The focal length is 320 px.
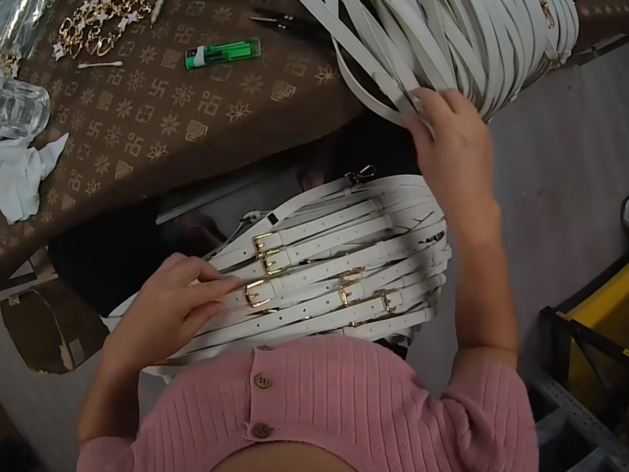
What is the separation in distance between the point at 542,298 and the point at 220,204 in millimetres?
1281

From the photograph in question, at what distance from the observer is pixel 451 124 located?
0.769 ft

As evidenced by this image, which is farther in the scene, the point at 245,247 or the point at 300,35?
the point at 245,247

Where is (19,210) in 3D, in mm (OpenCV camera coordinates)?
(-384, -25, 289)

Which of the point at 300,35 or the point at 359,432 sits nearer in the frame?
the point at 359,432

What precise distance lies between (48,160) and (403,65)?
43.0cm

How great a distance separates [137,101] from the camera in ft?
0.95

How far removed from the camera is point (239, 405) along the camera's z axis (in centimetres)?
22.2

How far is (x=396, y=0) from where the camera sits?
235 mm

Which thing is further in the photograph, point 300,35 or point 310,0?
point 300,35

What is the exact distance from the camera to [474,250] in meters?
0.27

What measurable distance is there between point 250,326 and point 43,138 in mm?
358

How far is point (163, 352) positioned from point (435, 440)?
0.24m

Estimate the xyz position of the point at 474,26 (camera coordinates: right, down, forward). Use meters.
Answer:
(0.164, -0.195, 0.236)

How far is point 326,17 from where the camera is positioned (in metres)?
0.24

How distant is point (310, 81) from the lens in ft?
0.93

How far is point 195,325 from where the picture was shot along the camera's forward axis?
11.05 inches

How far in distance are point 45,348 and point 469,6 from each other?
120.4 centimetres

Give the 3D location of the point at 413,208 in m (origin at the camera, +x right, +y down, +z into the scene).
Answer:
(0.130, -0.035, 0.409)

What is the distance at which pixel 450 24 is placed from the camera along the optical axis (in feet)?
0.79

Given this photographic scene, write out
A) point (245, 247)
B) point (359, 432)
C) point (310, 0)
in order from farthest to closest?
point (245, 247) > point (310, 0) > point (359, 432)

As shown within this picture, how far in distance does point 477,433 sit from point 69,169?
47.4cm

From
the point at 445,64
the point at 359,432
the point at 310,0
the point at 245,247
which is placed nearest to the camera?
the point at 359,432
